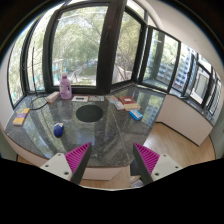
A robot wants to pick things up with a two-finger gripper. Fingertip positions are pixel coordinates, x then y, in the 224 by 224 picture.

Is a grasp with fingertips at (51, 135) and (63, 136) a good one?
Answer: No

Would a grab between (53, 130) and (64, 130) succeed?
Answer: Yes

